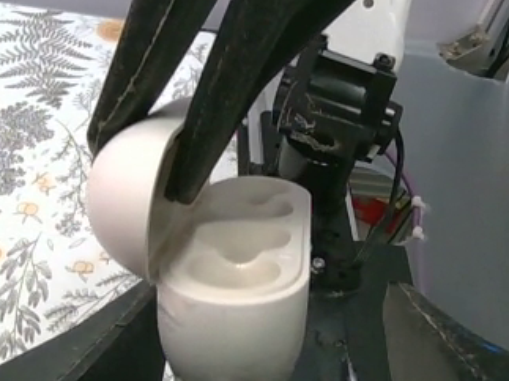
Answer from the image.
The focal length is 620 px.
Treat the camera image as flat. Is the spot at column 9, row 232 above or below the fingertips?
above
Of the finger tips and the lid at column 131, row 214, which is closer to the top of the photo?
the lid at column 131, row 214
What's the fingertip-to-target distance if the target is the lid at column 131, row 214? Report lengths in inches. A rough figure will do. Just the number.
3
